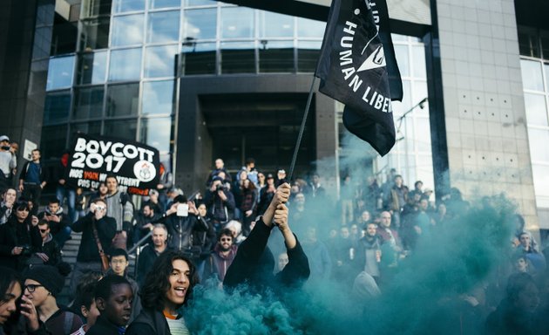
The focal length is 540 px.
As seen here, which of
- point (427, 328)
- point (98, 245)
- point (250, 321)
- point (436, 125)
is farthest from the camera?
point (436, 125)

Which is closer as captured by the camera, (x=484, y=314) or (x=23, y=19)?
(x=484, y=314)

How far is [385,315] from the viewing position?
3.61m

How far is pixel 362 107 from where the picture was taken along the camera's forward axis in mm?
4383

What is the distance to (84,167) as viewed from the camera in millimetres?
10742

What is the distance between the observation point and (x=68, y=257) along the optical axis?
9758 mm

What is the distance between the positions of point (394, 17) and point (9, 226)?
10368mm

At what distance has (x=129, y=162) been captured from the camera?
11336 millimetres

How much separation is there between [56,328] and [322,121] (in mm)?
16498

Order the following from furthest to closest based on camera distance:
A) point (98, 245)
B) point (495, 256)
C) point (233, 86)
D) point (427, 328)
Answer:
point (233, 86) > point (98, 245) > point (495, 256) > point (427, 328)

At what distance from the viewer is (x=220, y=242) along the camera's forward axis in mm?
6289

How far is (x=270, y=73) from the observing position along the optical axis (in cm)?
2005

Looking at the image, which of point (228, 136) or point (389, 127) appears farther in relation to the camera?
point (228, 136)

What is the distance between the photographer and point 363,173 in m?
15.8

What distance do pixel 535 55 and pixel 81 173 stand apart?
1818cm

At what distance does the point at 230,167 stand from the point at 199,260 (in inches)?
576

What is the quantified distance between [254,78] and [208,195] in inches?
380

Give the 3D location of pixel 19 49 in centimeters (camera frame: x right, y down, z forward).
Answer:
(-715, -331, 1508)

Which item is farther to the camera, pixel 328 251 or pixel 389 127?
pixel 328 251

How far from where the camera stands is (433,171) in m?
15.0

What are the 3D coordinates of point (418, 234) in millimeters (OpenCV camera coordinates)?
(1943, 898, 7242)

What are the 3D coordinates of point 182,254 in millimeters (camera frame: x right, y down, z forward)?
(-566, 534, 3311)

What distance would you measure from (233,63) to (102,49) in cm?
568
